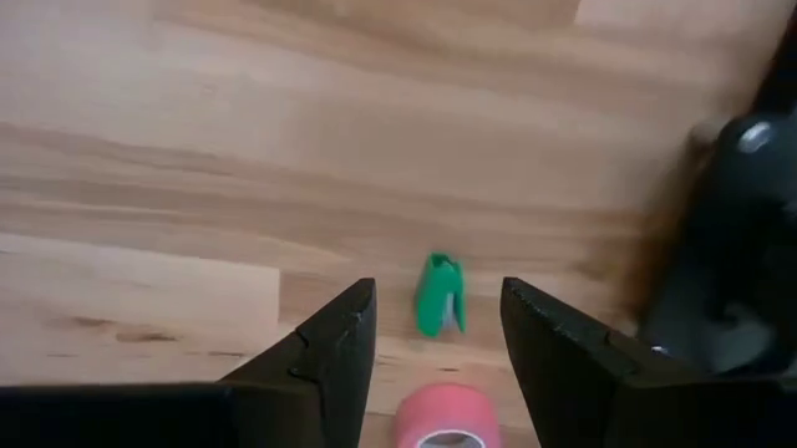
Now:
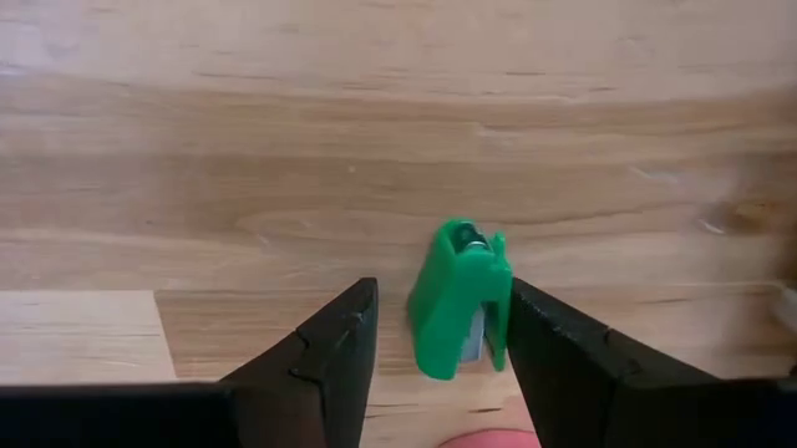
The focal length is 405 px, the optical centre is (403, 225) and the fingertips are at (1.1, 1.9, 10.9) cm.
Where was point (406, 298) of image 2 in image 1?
[414, 291]
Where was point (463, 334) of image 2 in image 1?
[440, 308]
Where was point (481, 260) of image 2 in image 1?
[449, 272]
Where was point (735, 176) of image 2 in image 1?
[587, 248]
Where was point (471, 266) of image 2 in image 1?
[443, 275]
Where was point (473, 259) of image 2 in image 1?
[445, 271]
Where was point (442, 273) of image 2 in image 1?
[431, 276]
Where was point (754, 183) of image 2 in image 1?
[598, 254]
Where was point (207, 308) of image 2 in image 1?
[306, 283]
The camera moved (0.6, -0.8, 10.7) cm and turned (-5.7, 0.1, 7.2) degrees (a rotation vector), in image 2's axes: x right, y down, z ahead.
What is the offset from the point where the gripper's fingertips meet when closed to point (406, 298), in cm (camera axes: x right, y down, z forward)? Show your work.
In image 1: (414, 291)
Lens distortion: small
With the camera's turn undone = (414, 291) rotated by (5.7, -0.1, -7.2) degrees = (419, 248)
Parallax in y = 248 − 298 = -50 px
Pixels from centre = 248 − 225 = 23 px
Depth = (focal length × move down − pixels from centre × move ahead) ÷ parallax = (405 × (-0.8) − 23 × 10.7) ÷ (-50) = (-324 − 246.1) ÷ (-50) = -570.1 ÷ (-50) = 11.4 cm
Right of the camera = (x − centre x) × depth ÷ focal length = (406 − 403) × 11.4 ÷ 405 = 0.1 cm
Down from the camera = (y − centre y) × depth ÷ focal length = (298 − 225) × 11.4 ÷ 405 = 2.1 cm
From the fingertips = (right, down, depth) − fingertips = (0.1, 2.1, 11.4) − (1.1, 1.9, 10.9) = (-1.0, 0.2, 0.5) cm
Between the fingers? yes
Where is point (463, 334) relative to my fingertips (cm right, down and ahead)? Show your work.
In image 1: (440, 308)
Lens distortion: small
With the camera's turn undone = (440, 308) rotated by (5.7, -0.1, -7.2) degrees = (446, 262)
Parallax in y = 262 − 334 = -72 px
Pixels from centre = 262 − 225 = 37 px
Depth = (focal length × move down − pixels from centre × move ahead) ÷ parallax = (405 × (-0.8) − 37 × 10.7) ÷ (-72) = (-324 − 395.9) ÷ (-72) = -719.9 ÷ (-72) = 10.0 cm
Right of the camera = (x − centre x) × depth ÷ focal length = (463 − 403) × 10.0 ÷ 405 = 1.5 cm
Down from the camera = (y − centre y) × depth ÷ focal length = (334 − 225) × 10.0 ÷ 405 = 2.7 cm
From the fingertips = (right, down, depth) − fingertips = (1.5, 2.7, 10.0) − (1.1, 1.9, 10.9) = (0.4, 0.8, -0.9) cm
Between the fingers? yes
